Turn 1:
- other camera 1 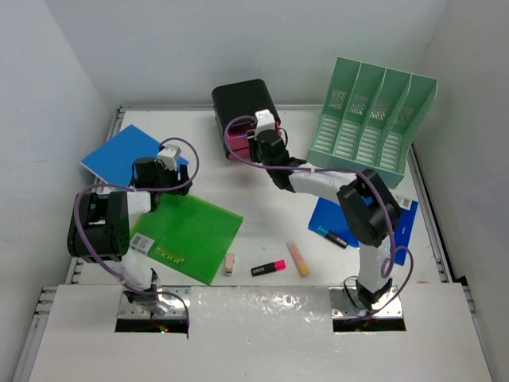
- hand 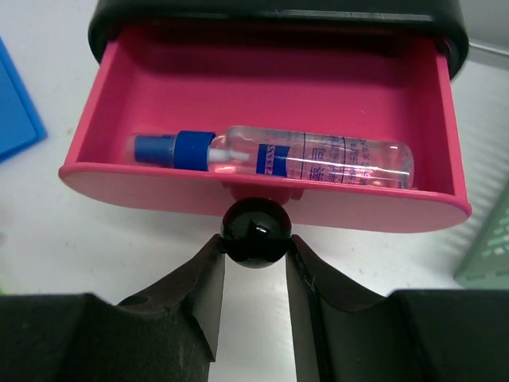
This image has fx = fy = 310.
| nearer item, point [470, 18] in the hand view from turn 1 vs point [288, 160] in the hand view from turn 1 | point [288, 160] in the hand view from turn 1 |
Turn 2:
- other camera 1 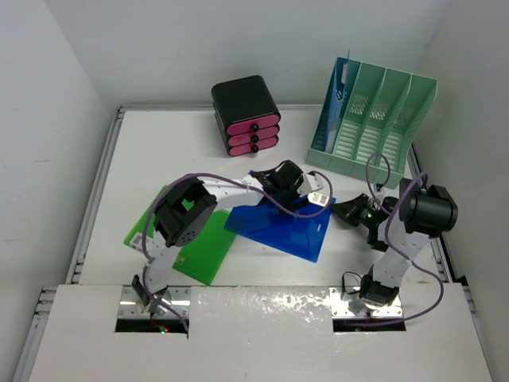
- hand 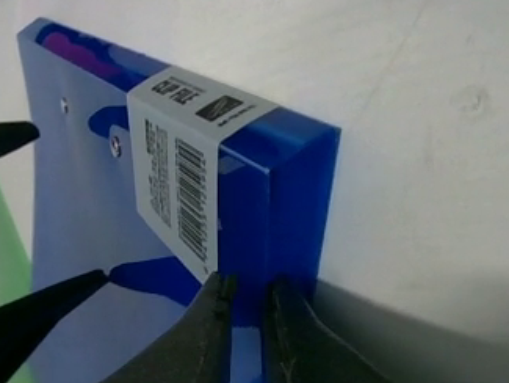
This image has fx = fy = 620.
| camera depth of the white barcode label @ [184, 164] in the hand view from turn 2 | 17cm |
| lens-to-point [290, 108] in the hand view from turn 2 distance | 15cm |
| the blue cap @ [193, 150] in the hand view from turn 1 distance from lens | 14cm |
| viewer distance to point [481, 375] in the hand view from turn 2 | 10cm |
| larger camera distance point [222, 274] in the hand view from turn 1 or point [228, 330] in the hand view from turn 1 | point [228, 330] in the hand view from turn 1 |
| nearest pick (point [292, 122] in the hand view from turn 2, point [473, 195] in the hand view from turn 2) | point [473, 195] in the hand view from turn 2 |
